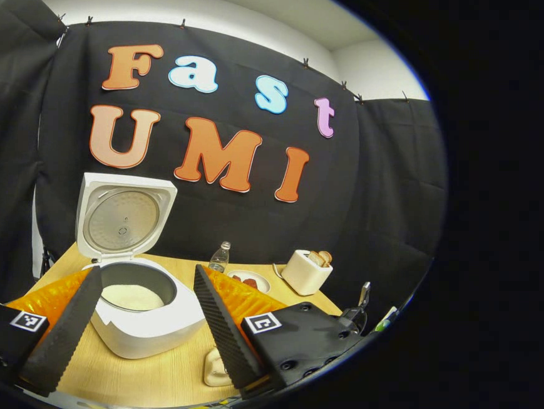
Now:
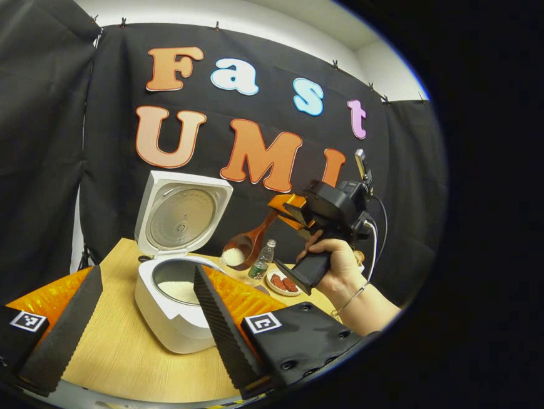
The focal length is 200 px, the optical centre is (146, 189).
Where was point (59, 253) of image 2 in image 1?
[20, 254]
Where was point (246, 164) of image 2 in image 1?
[202, 164]
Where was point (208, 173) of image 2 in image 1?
[159, 173]
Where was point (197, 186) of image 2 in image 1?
[135, 188]
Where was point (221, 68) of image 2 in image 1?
[180, 65]
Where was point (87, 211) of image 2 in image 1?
[44, 212]
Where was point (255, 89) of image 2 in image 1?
[214, 87]
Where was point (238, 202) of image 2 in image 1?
[194, 203]
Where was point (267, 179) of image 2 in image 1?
[224, 178]
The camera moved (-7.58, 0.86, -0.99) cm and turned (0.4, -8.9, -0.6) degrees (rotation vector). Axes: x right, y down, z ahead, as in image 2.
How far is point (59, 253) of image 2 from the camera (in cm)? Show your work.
Match in image 1: (20, 254)
Lens distortion: too large to triangulate
Depth by eye ~ 96.5 cm
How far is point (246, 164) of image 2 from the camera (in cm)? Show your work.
Match in image 1: (202, 164)
Lens distortion: too large to triangulate
Depth by eye ~ 81.8 cm
